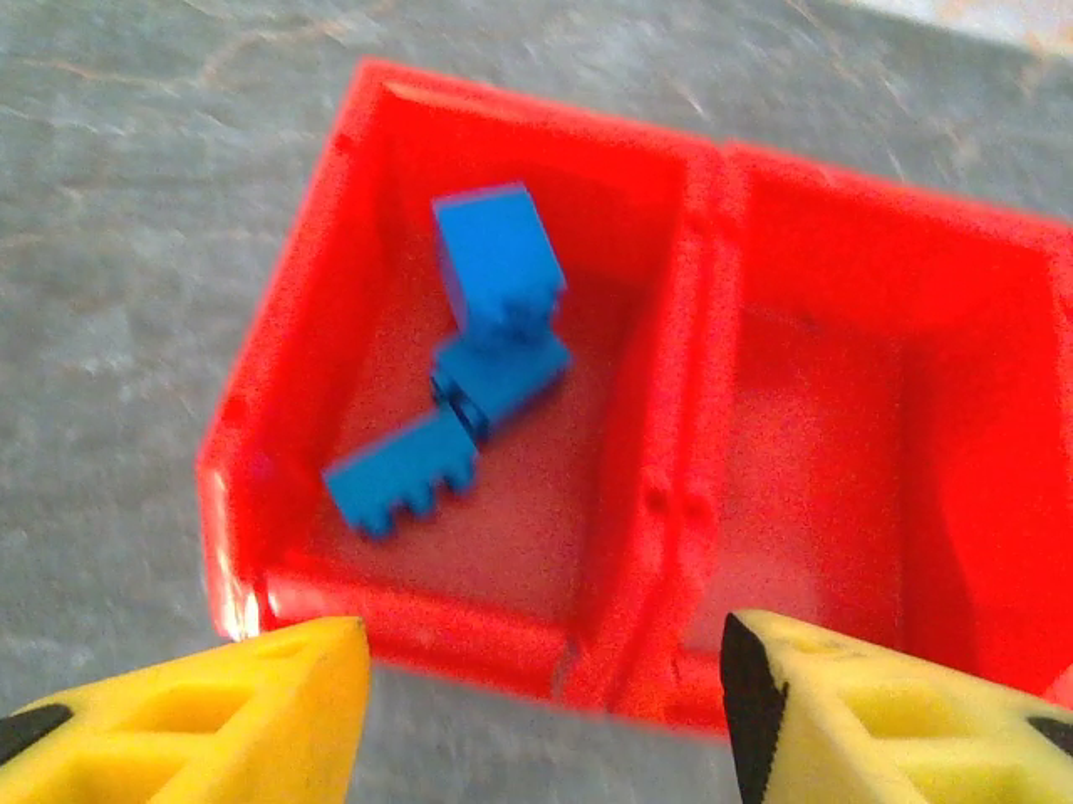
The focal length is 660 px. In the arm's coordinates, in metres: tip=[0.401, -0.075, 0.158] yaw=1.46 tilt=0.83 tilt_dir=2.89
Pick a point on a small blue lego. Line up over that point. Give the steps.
Small blue lego: pixel (487, 386)
Going straight down, the gripper lands at: (489, 652)
Offset right in the picture ≈ -0.001 m
Offset up in the picture ≈ 0.085 m
Picture right, in the arm's axes = (cos(yaw), sin(yaw)) = (cos(1.46), sin(1.46)) = (0.111, 0.994)
Picture up, in the arm's axes = (-sin(yaw), cos(yaw)) = (-0.994, 0.111)
Move = offset right * picture right + offset up * picture up = -0.001 * (0.111, 0.994) + 0.085 * (-0.994, 0.111) = (-0.085, 0.008) m
New position = tip + move = (0.401, -0.075) + (-0.085, 0.008) = (0.316, -0.067) m
Length of the move = sqrt((-0.085)^2 + 0.008^2) = 0.085 m
Lined up before moving (within 0.02 m)? 0.085 >= 0.02, so no
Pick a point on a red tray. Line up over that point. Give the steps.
Red tray: pixel (807, 419)
Going straight down, the gripper lands at: (489, 652)
Offset right in the picture ≈ 0.130 m
Offset up in the picture ≈ 0.088 m
Picture right, in the arm's axes = (cos(yaw), sin(yaw)) = (cos(1.46), sin(1.46)) = (0.111, 0.994)
Picture up, in the arm's axes = (-sin(yaw), cos(yaw)) = (-0.994, 0.111)
Move = offset right * picture right + offset up * picture up = 0.130 * (0.111, 0.994) + 0.088 * (-0.994, 0.111) = (-0.073, 0.139) m
New position = tip + move = (0.401, -0.075) + (-0.073, 0.139) = (0.328, 0.064) m
Length of the move = sqrt((-0.073)^2 + 0.139^2) = 0.157 m
Lined up before moving (within 0.02 m)? 0.157 >= 0.02, so no
